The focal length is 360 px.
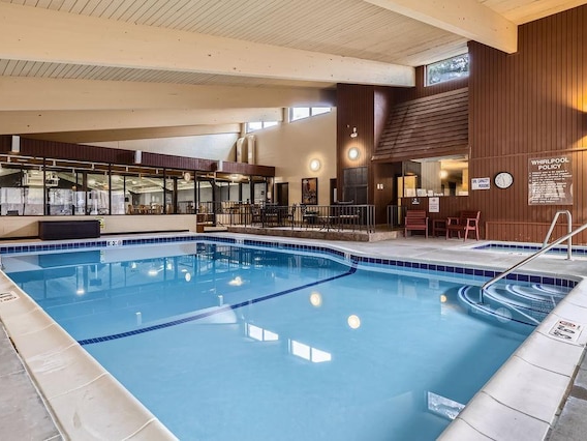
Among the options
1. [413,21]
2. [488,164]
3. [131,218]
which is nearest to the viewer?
[413,21]

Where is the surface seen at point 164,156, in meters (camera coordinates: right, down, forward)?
(-4.50, -2.22, 12.41)

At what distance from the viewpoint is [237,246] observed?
958cm

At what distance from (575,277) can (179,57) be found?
20.7ft

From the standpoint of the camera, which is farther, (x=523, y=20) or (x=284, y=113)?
(x=284, y=113)

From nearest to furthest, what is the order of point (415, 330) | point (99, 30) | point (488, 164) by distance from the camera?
point (415, 330) < point (99, 30) < point (488, 164)

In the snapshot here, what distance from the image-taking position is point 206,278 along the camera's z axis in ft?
18.4

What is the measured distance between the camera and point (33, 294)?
4.53 m

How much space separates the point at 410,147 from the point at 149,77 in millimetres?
6878

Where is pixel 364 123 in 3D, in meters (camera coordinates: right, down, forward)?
(2.22, -3.03, 11.19)

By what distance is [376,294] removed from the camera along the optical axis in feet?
15.2

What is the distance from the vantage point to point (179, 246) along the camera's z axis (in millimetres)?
9833

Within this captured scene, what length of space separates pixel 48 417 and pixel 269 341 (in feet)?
6.25

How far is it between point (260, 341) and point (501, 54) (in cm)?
867

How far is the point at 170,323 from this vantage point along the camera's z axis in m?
3.48

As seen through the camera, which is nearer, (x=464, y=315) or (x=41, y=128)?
(x=464, y=315)

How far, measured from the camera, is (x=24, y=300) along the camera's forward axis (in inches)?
121

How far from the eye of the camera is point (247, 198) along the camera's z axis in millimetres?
16034

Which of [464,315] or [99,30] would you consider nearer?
[464,315]

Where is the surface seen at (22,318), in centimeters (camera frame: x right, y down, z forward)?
(-202, 73, 264)

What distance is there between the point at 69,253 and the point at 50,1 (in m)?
5.72

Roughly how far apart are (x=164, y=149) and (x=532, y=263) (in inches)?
538

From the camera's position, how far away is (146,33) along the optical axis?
5517 mm
